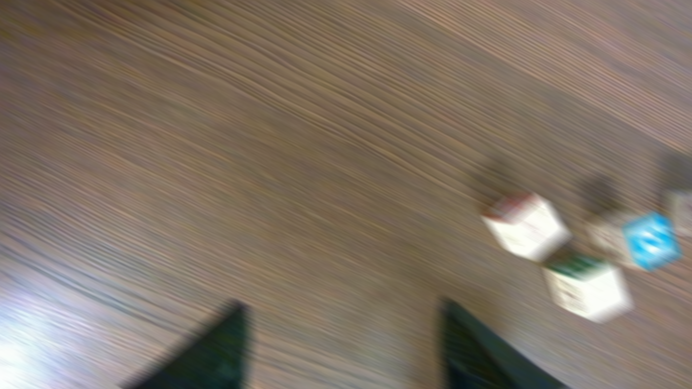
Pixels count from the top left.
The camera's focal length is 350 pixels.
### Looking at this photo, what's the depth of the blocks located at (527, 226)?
22.8 cm.

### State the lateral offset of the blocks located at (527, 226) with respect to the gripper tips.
Right 11.8 cm.

